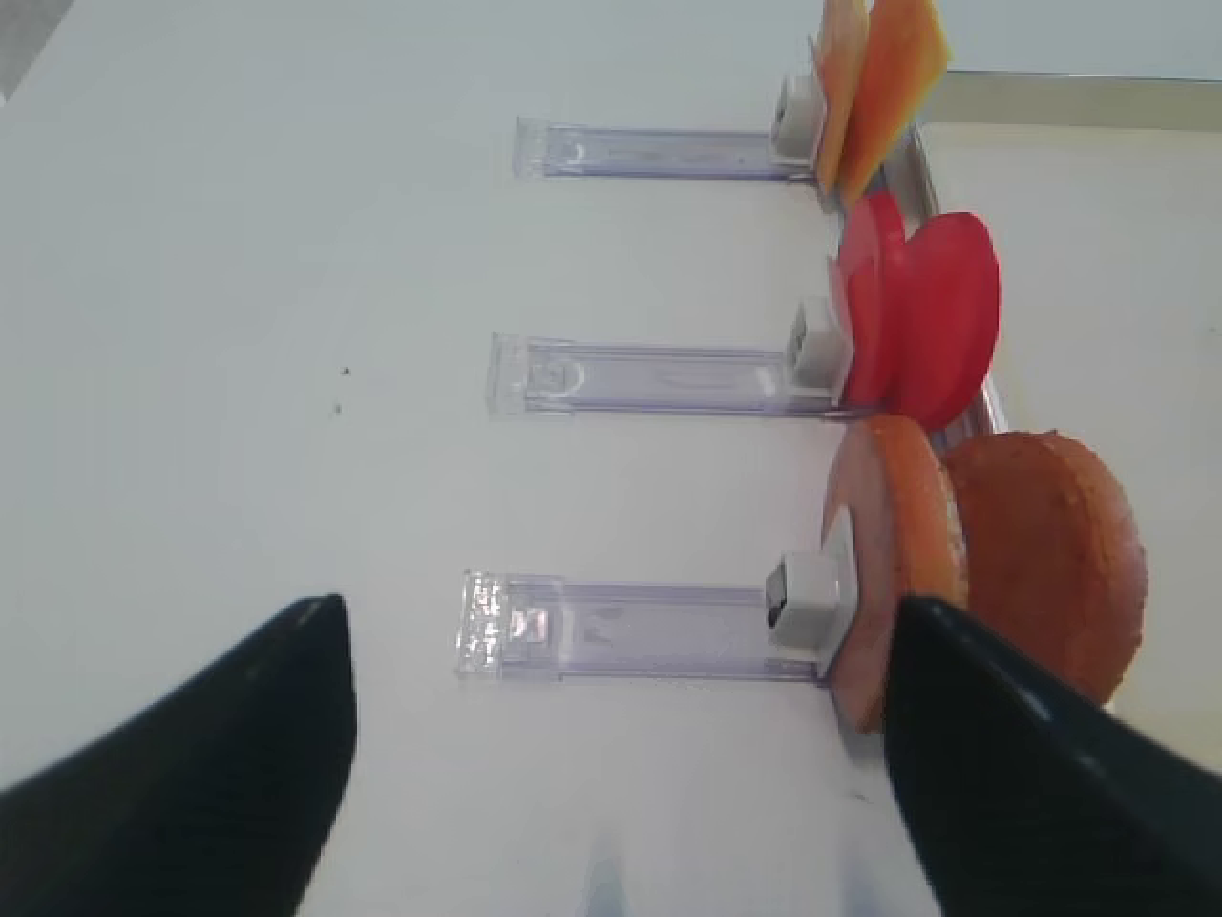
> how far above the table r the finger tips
20.0 centimeters
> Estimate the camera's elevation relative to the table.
31.4 centimeters
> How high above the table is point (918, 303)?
6.0 centimeters
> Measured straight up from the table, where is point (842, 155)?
2.9 centimeters
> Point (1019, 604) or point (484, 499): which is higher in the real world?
Point (1019, 604)
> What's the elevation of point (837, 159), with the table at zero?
2.8 centimeters
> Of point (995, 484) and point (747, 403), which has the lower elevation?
Point (747, 403)
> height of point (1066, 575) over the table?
8.1 centimeters
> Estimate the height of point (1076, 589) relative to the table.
8.2 centimeters
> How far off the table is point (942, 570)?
9.5 centimeters
